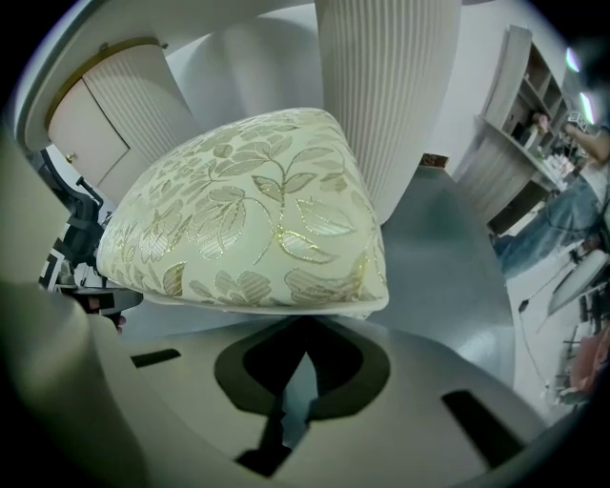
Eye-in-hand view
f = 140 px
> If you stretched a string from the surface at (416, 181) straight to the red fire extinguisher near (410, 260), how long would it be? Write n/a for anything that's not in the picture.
n/a
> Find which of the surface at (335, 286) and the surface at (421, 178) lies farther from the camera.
the surface at (421, 178)
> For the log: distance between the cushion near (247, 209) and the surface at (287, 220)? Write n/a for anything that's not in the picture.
30 mm
